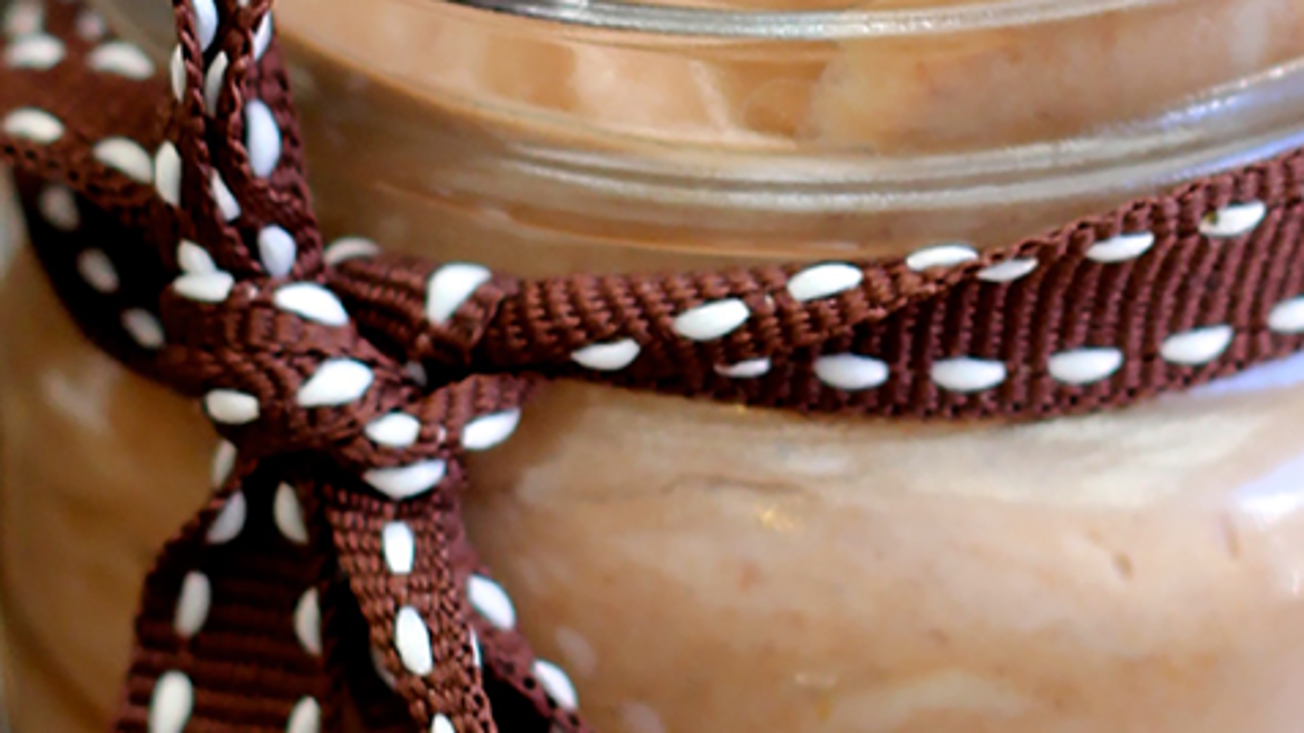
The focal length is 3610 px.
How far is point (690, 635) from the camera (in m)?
0.154
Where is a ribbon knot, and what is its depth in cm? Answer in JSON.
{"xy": [340, 373], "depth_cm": 14.8}
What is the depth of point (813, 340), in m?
0.148
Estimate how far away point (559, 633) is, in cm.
15.6
